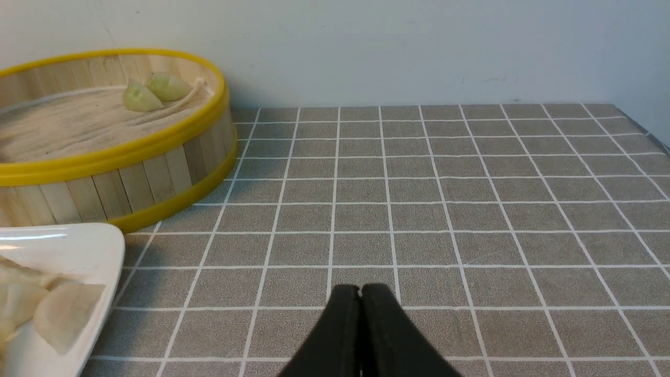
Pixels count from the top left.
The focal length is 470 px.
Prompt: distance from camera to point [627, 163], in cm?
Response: It's about 45.4 centimeters away.

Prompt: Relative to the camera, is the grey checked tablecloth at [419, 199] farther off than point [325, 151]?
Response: No

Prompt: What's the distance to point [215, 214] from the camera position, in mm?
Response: 393 millimeters, roughly.

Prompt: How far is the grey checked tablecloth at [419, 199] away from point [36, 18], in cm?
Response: Best guess: 47.4 centimeters.

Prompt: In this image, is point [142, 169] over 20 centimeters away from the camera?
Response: Yes

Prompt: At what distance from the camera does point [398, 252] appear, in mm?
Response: Its depth is about 349 millimeters.

